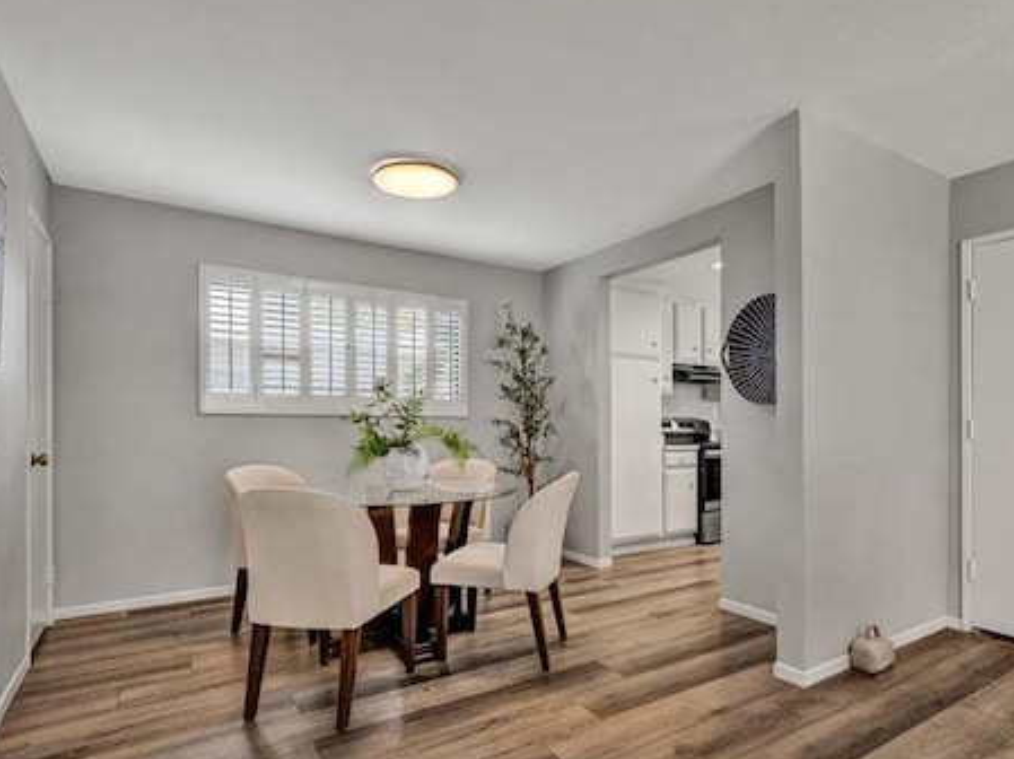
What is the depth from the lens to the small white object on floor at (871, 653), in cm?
269.7
